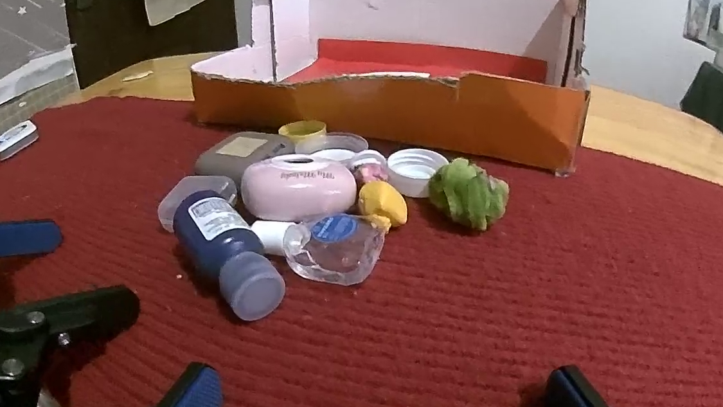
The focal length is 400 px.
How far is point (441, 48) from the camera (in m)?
0.38
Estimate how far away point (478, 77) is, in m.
0.19
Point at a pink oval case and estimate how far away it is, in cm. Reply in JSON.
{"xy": [299, 189], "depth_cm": 15.9}
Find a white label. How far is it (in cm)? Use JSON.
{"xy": [217, 218], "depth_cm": 13.9}
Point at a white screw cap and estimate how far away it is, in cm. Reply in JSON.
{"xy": [418, 170], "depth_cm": 20.6}
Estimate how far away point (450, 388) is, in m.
0.12
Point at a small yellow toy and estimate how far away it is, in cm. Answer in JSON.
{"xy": [383, 205], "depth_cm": 16.6}
